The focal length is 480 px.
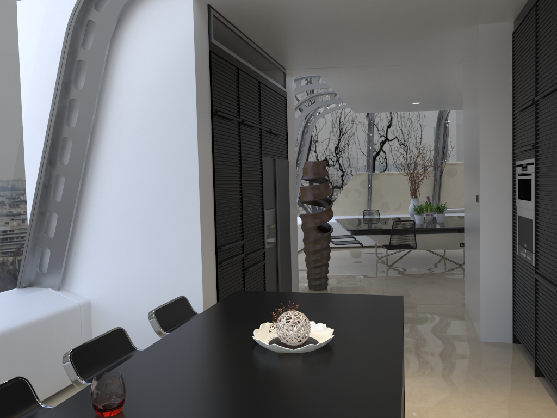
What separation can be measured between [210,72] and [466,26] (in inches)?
95.2

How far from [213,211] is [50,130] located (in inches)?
54.5

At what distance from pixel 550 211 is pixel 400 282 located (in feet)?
13.5

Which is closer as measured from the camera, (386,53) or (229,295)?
(229,295)

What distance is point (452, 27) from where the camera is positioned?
441cm

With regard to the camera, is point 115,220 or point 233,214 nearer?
point 115,220

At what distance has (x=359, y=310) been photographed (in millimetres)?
2452

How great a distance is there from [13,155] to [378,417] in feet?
10.3

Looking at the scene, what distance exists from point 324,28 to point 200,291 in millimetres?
2561

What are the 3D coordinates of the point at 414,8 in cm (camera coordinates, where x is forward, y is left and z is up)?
(391, -111, 162)

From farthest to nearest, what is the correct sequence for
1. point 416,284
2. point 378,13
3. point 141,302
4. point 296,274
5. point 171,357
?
point 416,284, point 296,274, point 378,13, point 141,302, point 171,357

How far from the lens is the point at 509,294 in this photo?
174 inches

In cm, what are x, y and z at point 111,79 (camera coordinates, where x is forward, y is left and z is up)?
(367, 127, 99)

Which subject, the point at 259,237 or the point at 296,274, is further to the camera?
the point at 296,274

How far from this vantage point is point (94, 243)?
380 centimetres

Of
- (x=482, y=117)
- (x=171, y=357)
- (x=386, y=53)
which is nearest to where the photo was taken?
(x=171, y=357)

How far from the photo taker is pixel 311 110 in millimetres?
9370

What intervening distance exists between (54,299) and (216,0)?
8.43ft

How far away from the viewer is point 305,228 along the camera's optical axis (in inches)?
266

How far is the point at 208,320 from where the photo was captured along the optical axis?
233cm

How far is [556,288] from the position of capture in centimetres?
309

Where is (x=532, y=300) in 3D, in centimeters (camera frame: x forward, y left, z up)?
(375, -198, -71)

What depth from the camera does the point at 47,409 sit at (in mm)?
1686
